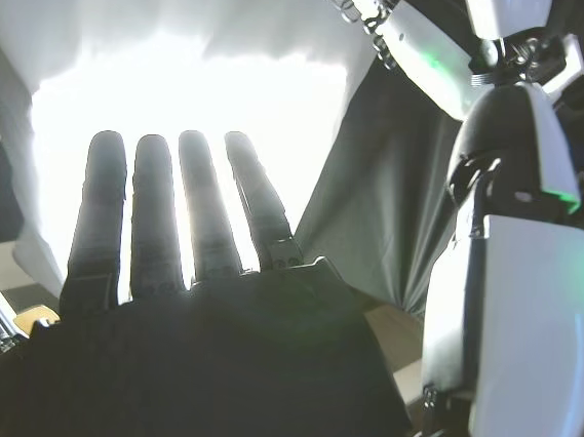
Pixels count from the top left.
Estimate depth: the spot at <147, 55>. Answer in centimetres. The camera is 40.7 centimetres from the spot at <147, 55>.
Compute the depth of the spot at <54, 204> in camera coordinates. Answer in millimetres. 511 millimetres from the camera.
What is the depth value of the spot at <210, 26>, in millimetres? Roughly 422 millimetres from the viewpoint.
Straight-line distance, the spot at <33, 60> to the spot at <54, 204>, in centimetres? roughly 24.1 centimetres
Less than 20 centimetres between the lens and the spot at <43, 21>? no
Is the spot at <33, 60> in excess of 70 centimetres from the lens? no
